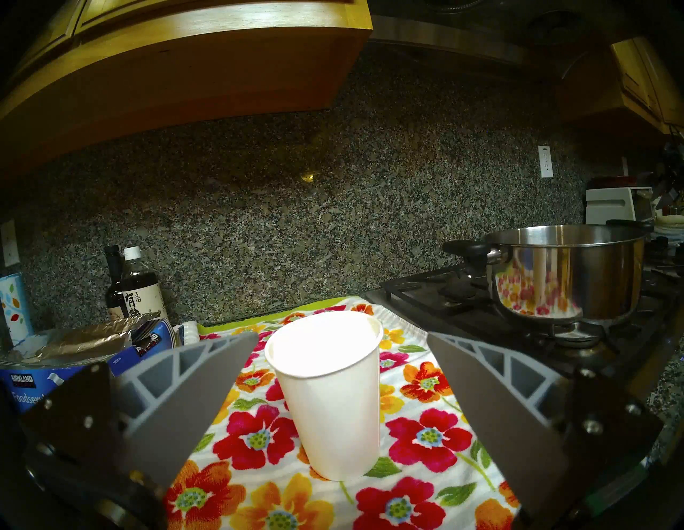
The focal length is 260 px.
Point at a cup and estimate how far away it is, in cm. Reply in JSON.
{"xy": [329, 399], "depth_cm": 14.8}
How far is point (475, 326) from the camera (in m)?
0.350
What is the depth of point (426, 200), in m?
0.689
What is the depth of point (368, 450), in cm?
17.4
